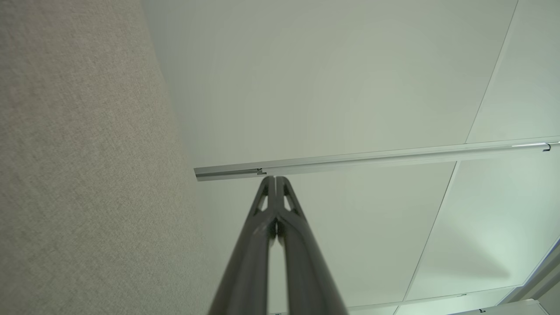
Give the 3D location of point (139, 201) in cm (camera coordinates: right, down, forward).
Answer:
(-16.3, 4.0, 23.9)

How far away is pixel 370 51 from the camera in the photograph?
2.039 ft

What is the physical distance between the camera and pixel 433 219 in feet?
3.327

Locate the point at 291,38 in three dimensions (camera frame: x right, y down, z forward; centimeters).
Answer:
(2.6, -35.4, 58.6)

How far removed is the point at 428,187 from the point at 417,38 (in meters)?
0.601

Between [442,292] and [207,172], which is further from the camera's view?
[442,292]

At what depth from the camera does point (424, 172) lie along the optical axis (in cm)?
86.9

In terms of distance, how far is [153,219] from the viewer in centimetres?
26.2

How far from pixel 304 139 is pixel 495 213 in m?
1.087

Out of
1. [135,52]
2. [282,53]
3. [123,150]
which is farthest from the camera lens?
[282,53]

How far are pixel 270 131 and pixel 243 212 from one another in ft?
1.192

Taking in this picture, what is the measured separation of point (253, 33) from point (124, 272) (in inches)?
23.48

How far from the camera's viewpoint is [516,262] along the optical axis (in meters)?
1.277

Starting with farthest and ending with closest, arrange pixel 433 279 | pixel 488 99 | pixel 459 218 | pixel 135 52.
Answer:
pixel 433 279
pixel 459 218
pixel 488 99
pixel 135 52

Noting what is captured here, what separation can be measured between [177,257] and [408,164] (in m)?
0.853

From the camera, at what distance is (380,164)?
32.60 inches

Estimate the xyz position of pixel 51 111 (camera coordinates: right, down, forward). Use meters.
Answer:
(-0.169, -0.040, 0.147)

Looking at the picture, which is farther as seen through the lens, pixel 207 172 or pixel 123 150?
pixel 207 172

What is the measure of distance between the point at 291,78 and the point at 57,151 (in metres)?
0.584

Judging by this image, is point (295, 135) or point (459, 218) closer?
point (295, 135)

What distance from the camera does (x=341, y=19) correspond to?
22.58 inches

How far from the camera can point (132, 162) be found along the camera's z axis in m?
0.235

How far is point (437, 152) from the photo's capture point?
81.4 cm
